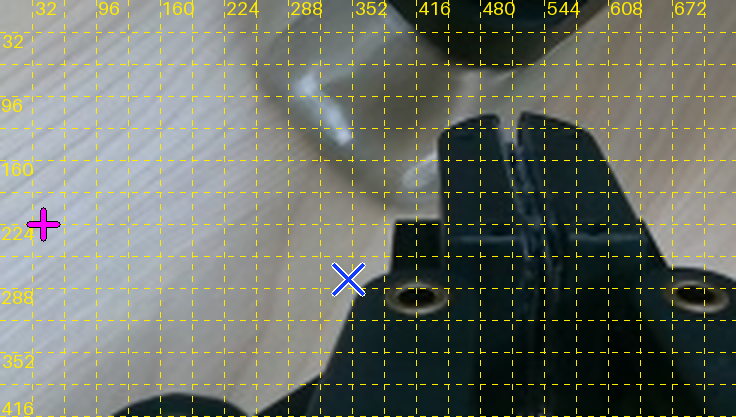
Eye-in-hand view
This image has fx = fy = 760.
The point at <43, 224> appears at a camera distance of 19 centimetres.
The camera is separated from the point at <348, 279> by 20 centimetres.
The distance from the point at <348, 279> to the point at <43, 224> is 7 centimetres.
